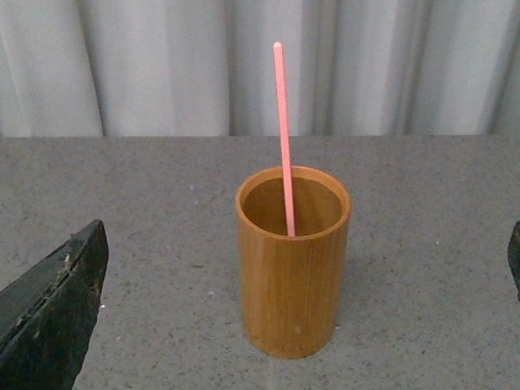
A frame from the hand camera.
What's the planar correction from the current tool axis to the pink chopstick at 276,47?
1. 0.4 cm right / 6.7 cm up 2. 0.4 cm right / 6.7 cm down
2. 0.4 cm right / 6.7 cm down
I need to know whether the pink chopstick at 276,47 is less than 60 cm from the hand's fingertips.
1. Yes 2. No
1. Yes
